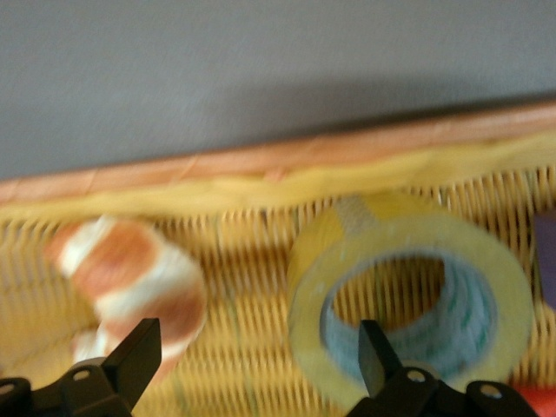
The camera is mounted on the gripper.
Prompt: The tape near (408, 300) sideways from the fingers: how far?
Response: Best guess: 90 millimeters to the right.

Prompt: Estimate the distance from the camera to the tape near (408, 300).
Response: 209 millimeters from the camera.

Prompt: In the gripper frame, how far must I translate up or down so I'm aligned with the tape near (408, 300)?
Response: 3 millimeters up in the tool frame.

